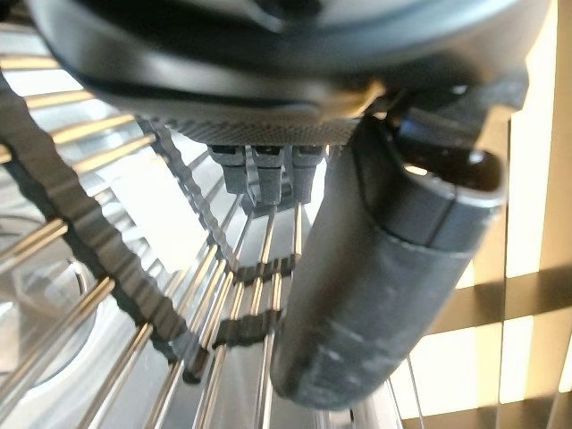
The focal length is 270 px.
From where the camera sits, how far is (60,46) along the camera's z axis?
4.3 cm

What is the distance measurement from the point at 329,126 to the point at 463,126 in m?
0.031

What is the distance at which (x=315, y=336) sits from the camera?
2.48 inches

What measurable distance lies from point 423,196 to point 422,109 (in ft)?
0.066

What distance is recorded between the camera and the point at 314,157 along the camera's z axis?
0.136 m

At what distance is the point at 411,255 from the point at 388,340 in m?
0.023

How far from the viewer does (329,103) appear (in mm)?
52

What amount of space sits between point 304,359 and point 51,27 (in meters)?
0.081

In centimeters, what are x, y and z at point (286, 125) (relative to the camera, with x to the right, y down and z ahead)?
(-0.3, -2.3, 6.3)

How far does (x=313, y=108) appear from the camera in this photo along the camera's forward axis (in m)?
0.053

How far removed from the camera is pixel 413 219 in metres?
0.042

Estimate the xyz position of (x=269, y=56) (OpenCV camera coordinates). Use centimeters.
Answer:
(-0.5, -2.7, 4.3)

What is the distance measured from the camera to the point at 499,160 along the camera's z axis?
0.053 metres

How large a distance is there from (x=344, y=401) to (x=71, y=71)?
9.5cm

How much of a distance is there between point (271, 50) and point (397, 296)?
0.155 ft

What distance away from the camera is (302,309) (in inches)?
2.57

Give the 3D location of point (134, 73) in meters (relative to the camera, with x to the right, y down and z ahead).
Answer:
(-0.027, -0.025, 0.045)

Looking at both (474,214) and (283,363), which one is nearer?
(474,214)

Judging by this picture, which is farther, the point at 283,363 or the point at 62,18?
the point at 283,363

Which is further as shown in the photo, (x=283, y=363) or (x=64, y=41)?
(x=283, y=363)

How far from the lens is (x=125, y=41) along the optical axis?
4.1cm
